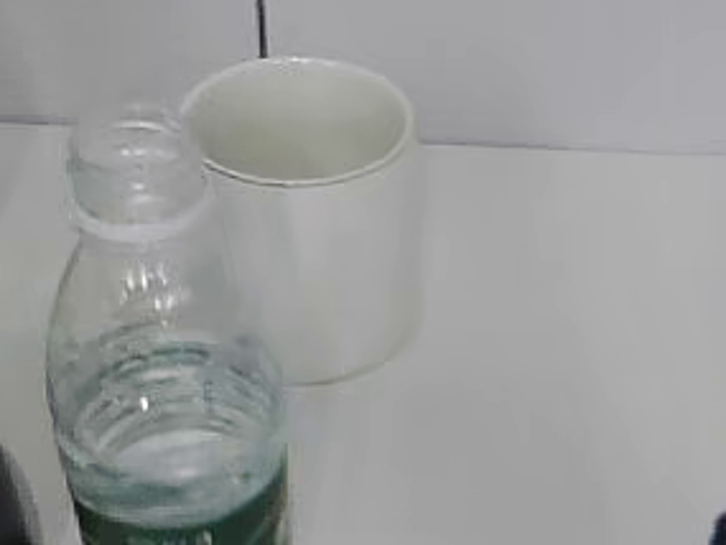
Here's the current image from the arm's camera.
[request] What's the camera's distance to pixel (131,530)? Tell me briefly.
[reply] Approximately 28.9 cm.
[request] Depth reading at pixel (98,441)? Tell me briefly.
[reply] Somewhere near 27.7 cm.
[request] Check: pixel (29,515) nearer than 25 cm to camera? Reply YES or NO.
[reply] NO
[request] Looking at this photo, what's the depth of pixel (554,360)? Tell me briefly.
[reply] Its depth is about 43.8 cm.
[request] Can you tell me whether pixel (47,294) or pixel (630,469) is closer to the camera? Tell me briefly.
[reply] Pixel (630,469) is nearer the lens.
